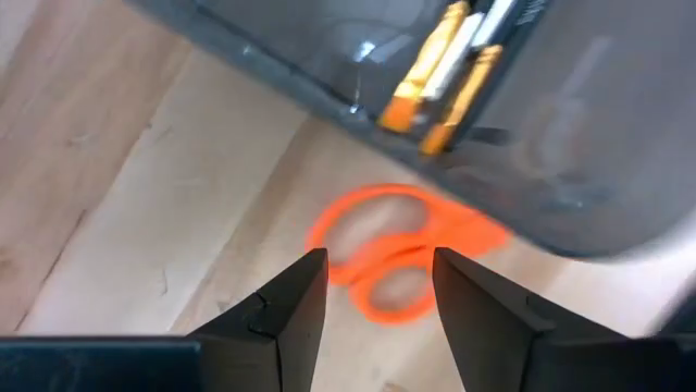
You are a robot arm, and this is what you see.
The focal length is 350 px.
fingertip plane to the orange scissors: 0.03 m
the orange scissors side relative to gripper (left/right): right
